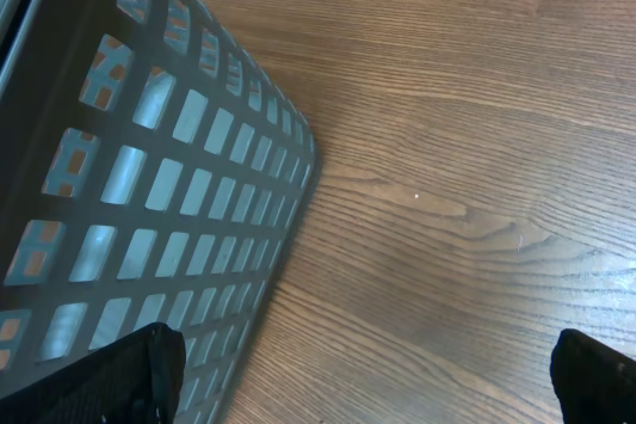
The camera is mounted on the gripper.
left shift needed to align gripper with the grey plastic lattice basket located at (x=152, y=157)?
Yes
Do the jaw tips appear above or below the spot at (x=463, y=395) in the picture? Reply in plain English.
In the picture, the jaw tips are above the spot at (x=463, y=395).
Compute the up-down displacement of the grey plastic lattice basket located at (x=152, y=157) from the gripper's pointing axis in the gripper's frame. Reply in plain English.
Go 0.016 metres up.
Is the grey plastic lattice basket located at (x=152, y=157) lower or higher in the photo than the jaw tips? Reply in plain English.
The grey plastic lattice basket located at (x=152, y=157) is higher in the photo.
